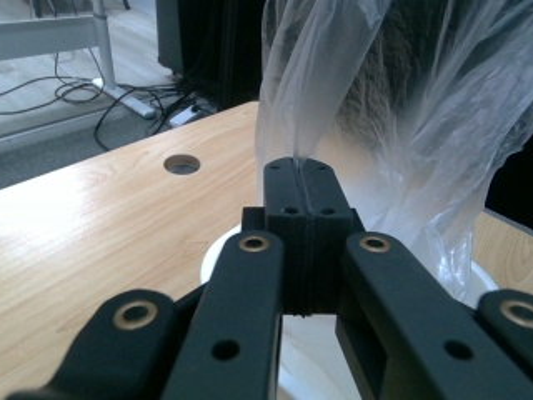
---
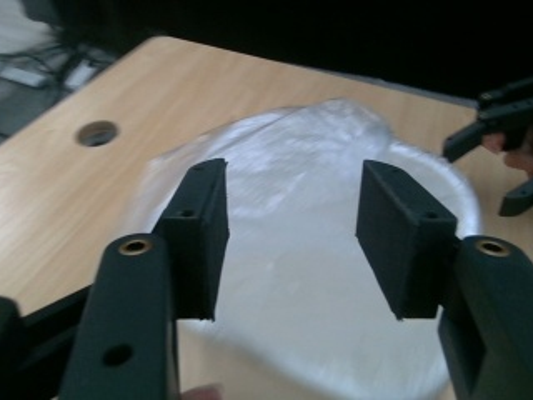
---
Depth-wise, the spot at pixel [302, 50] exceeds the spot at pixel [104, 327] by 101 cm.
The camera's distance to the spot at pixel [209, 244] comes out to 8 cm.
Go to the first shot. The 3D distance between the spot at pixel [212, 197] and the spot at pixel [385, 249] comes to 39 cm.
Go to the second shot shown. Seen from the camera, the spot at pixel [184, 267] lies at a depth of 8 cm.
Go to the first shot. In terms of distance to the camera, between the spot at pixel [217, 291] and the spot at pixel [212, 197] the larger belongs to the spot at pixel [212, 197].
